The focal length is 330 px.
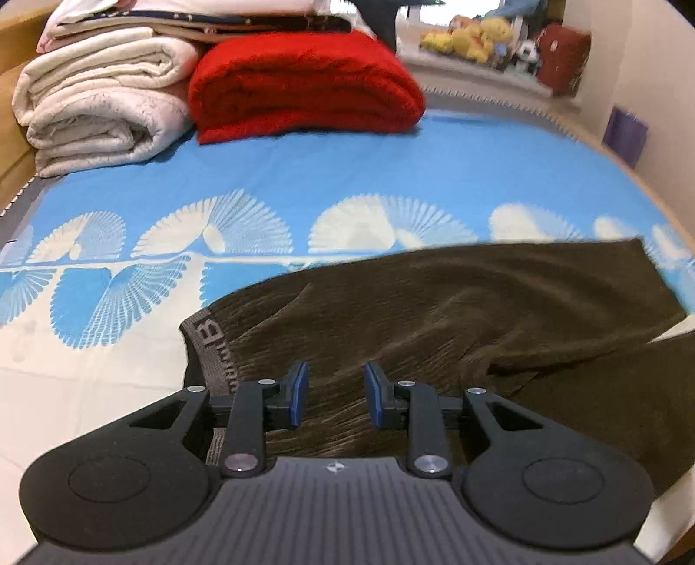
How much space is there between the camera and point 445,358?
1.019ft

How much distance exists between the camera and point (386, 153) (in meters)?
0.67

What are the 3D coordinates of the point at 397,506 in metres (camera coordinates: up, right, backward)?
(-0.039, 0.011, -0.048)

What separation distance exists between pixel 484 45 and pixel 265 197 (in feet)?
4.40

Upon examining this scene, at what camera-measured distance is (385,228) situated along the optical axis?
1.645 feet

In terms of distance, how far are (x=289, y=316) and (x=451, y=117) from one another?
0.88 m

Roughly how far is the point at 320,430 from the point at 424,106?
781 millimetres

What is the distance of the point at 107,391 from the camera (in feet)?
0.98

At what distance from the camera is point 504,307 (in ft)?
1.26

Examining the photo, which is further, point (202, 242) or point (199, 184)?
point (199, 184)

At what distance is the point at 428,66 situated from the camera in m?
1.01

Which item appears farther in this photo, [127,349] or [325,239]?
[325,239]

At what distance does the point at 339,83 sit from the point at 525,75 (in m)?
1.15

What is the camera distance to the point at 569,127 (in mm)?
1003

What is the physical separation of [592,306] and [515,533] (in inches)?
19.96

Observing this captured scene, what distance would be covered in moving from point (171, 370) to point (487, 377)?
34.2cm

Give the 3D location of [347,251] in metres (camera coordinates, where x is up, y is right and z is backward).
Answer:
(0.058, 0.013, -0.462)

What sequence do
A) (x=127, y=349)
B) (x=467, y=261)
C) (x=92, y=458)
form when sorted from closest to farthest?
(x=92, y=458), (x=127, y=349), (x=467, y=261)

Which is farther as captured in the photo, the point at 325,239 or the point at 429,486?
the point at 325,239

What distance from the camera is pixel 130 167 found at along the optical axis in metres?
0.64

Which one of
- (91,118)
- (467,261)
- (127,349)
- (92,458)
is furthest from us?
(91,118)

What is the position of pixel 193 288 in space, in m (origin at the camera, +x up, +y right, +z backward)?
(0.004, -0.195, -0.405)

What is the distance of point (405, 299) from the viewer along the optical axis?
382mm
